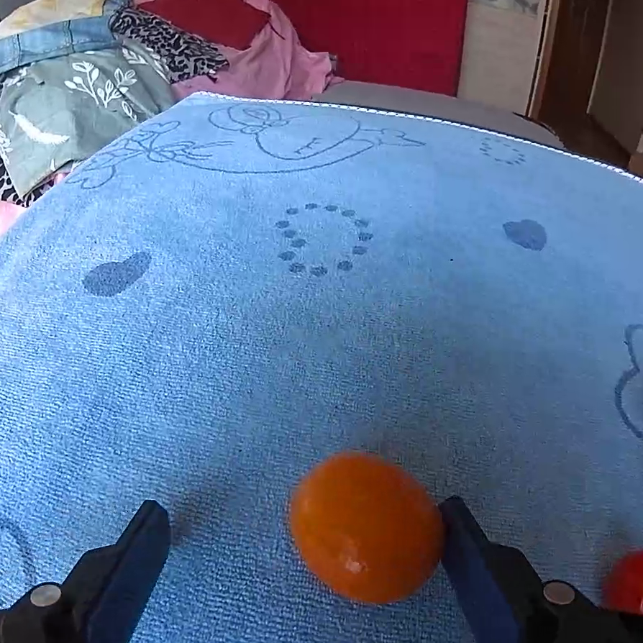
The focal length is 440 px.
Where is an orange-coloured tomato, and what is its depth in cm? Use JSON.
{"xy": [364, 522], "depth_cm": 10.0}
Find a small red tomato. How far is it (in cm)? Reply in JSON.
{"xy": [639, 580], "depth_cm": 9.7}
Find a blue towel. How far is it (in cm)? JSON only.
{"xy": [252, 291], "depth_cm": 19.2}
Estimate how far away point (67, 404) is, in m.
0.151
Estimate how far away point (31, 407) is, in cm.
15.0
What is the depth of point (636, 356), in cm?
17.9
